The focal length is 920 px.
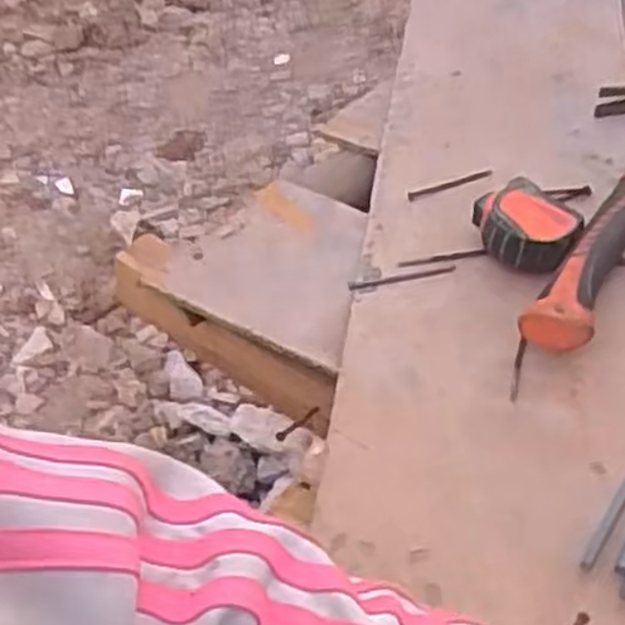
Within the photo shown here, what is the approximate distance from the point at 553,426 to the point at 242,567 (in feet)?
0.98

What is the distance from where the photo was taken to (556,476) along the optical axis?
52.8 centimetres

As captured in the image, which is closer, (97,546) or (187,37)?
(97,546)

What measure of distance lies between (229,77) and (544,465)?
232.6cm

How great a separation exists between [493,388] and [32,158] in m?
2.06

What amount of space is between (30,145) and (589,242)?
85.53 inches

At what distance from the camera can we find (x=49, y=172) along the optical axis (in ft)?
7.77

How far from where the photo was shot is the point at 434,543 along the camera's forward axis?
1.643ft

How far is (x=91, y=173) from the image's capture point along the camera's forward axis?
2.41 meters

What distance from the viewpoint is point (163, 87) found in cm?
266.6

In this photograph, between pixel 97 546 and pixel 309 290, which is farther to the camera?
pixel 309 290

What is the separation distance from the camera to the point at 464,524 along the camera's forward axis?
509 mm

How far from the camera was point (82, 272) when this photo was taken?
2.12m

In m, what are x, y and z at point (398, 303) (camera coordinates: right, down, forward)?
(0.060, -0.007, 0.632)

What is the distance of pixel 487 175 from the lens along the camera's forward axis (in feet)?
2.34

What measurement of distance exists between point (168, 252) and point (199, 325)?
2.58 inches

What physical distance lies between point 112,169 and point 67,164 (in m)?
0.13

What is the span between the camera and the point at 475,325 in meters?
0.61

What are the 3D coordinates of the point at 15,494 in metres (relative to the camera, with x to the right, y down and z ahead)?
(-0.084, 0.052, 0.266)

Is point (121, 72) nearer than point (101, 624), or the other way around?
point (101, 624)

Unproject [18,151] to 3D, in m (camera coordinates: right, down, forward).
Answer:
(-0.757, -0.414, 2.427)

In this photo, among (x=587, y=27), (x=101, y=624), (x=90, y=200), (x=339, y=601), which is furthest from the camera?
(x=90, y=200)

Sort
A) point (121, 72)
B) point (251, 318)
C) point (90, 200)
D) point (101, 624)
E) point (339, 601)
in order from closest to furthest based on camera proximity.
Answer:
point (101, 624) < point (339, 601) < point (251, 318) < point (90, 200) < point (121, 72)
